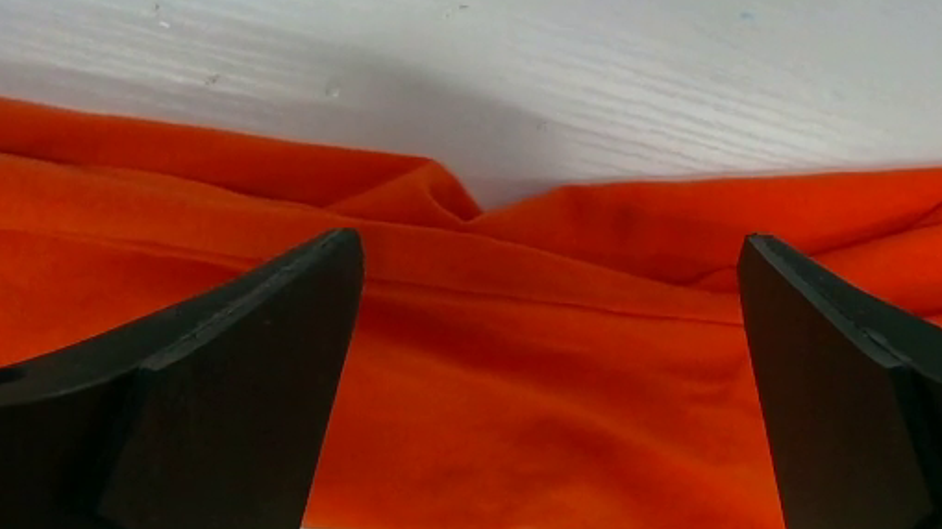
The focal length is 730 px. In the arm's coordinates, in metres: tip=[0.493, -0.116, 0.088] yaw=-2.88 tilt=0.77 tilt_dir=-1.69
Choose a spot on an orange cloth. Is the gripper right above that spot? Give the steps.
Orange cloth: pixel (550, 385)
Spot straight below the gripper: (480, 186)
Gap right in the image ≈ 0.020 m
Gap up in the image ≈ -0.062 m
Image right, in the arm's axes = (cos(yaw), sin(yaw)) = (cos(-2.88), sin(-2.88)) = (-0.966, -0.259)
Image up, in the arm's axes = (-sin(yaw), cos(yaw)) = (0.259, -0.966)
Move = gap right × image right + gap up × image up = 0.020 × (-0.966, -0.259) + (-0.062) × (0.259, -0.966) = (-0.035, 0.055) m
Target = tip + move = (0.493, -0.116) + (-0.035, 0.055) = (0.458, -0.061) m
Distance to move = √((-0.035)² + 0.055²) = 0.065 m
Lined up (within 0.02 m)? 0.065 ≥ 0.02, so no
